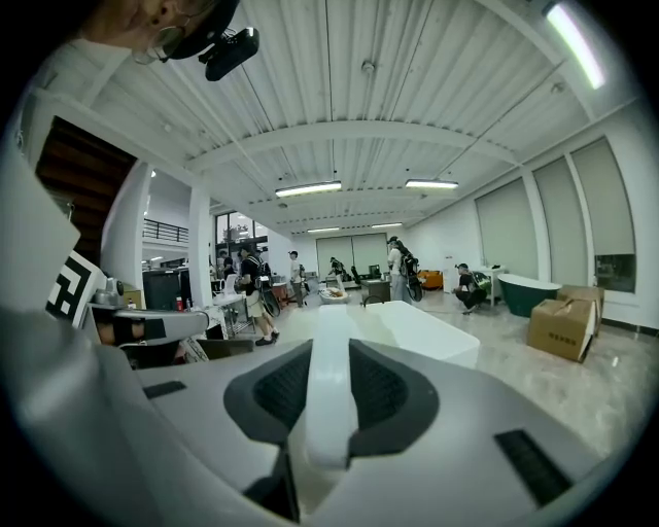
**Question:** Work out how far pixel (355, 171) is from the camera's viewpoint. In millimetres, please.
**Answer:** 2633 millimetres

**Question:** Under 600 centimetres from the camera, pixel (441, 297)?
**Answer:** yes

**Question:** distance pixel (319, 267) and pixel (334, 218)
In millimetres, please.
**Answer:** 2057 millimetres

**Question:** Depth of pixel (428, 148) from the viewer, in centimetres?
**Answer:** 191.3 centimetres

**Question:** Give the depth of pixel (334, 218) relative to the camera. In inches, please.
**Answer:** 208.1 inches

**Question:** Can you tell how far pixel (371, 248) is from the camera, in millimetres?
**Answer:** 6146 millimetres

